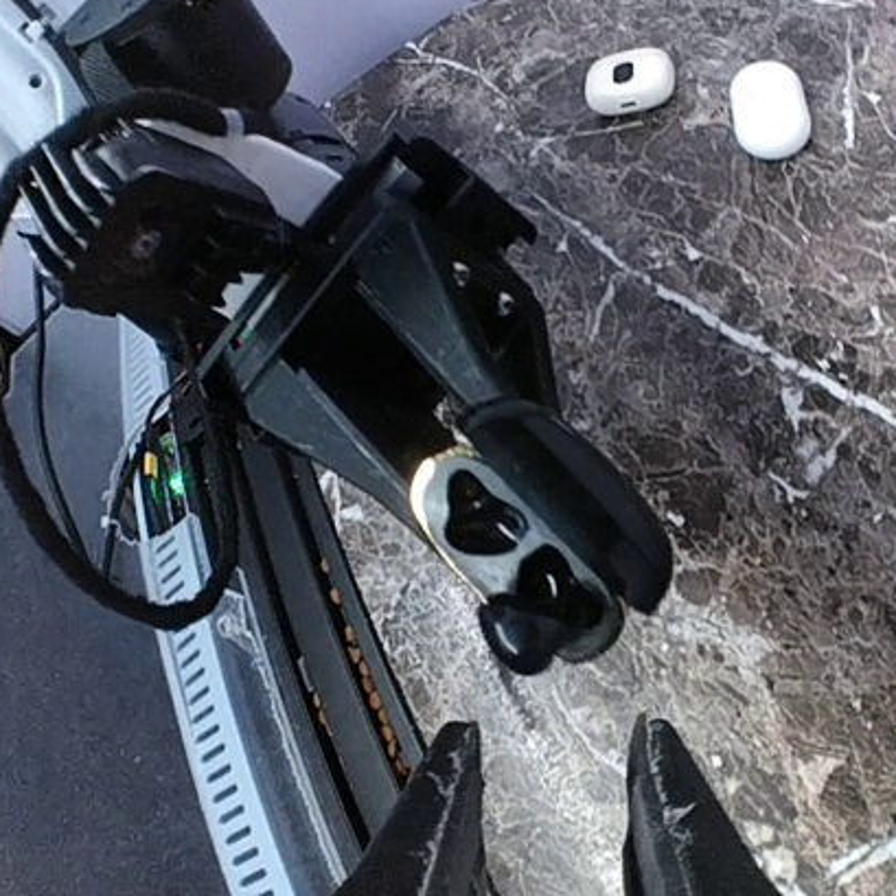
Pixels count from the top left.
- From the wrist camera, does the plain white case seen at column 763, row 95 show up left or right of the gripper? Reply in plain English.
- For alignment with the plain white case seen at column 763, row 95, the direction of travel is right.
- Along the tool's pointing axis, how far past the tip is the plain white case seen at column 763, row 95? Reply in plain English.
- The forward distance from the fingertips along the approach axis to the plain white case seen at column 763, row 95 is 32.4 cm.
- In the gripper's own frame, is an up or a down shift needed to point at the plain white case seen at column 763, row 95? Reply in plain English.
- For pointing at the plain white case seen at column 763, row 95, the required vertical shift in the end effector's frame is up.
